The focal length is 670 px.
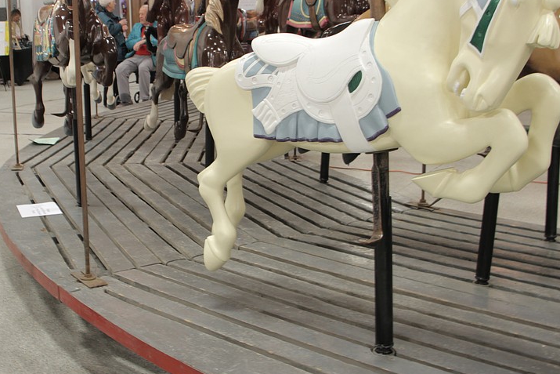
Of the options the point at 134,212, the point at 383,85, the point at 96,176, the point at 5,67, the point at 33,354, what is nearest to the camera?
the point at 383,85

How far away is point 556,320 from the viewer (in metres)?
2.67

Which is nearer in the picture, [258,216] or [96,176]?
[258,216]

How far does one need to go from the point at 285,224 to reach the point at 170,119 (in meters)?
3.55

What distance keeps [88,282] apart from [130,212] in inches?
46.7

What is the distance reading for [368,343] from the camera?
2.44 metres

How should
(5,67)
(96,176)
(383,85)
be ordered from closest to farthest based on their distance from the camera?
1. (383,85)
2. (96,176)
3. (5,67)

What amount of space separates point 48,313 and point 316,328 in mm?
1598

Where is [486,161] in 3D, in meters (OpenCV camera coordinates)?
(0.63, -0.08, 2.13)

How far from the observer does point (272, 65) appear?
99.5 inches

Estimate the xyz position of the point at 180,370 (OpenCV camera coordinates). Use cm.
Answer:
(-34, 62, 223)

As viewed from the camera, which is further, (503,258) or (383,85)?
(503,258)

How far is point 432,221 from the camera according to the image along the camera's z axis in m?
4.02

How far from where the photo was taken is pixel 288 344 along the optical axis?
2.42 m

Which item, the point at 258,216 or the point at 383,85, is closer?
the point at 383,85

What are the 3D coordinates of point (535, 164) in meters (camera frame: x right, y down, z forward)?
(0.83, -0.07, 2.29)

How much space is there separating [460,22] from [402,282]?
1288 mm

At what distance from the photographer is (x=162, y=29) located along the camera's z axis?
6108 millimetres

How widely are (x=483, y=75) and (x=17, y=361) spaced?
2.25m

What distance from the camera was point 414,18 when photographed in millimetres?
2235

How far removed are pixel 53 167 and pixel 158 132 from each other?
158 centimetres

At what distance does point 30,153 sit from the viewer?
5.58 meters

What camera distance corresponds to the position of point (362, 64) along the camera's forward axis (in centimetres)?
227
